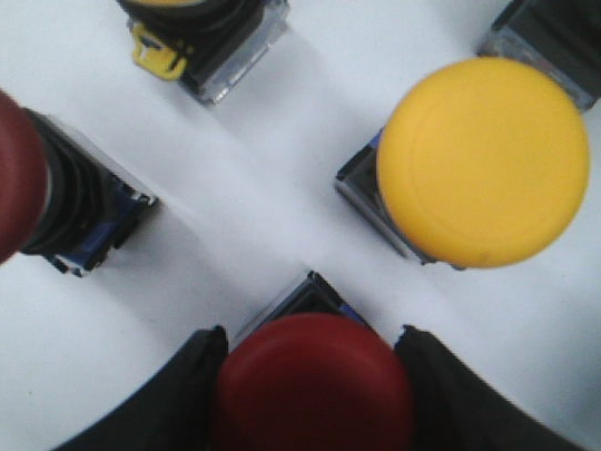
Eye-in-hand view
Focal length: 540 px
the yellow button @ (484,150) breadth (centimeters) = 3.8
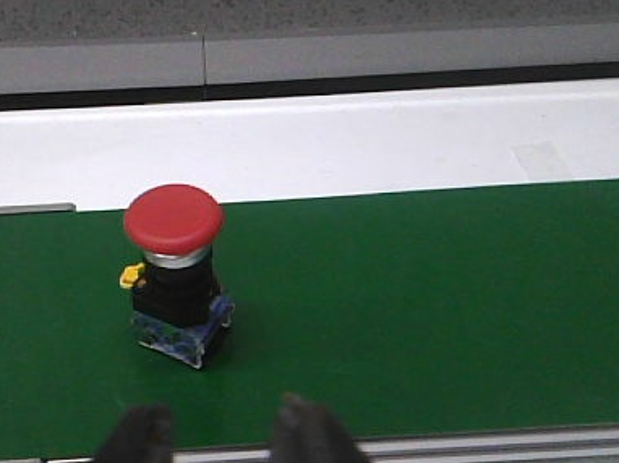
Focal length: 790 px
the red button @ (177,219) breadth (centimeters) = 3.9
